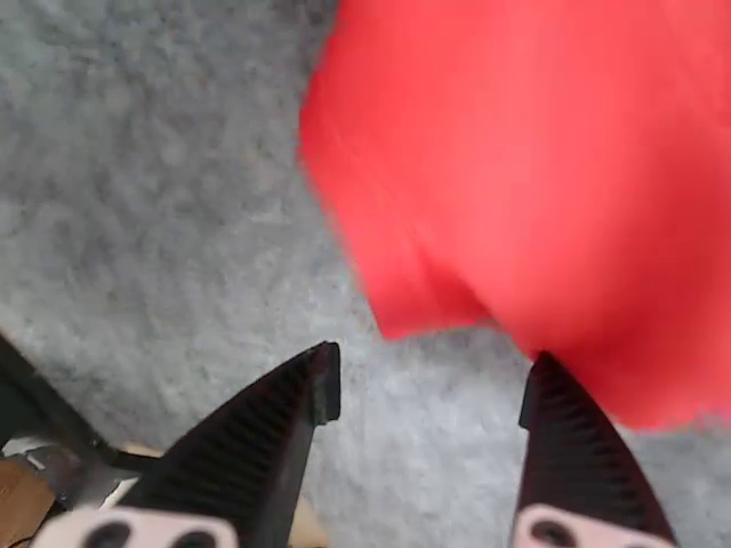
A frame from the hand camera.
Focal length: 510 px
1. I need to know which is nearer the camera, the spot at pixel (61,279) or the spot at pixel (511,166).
the spot at pixel (511,166)
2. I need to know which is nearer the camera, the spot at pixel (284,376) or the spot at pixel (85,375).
the spot at pixel (284,376)
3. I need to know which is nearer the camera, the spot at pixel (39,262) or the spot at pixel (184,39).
the spot at pixel (184,39)
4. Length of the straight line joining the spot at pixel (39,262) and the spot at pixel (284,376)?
8.0 centimeters
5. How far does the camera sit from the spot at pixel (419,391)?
15.7 centimeters
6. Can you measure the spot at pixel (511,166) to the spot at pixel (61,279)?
12.4 centimeters
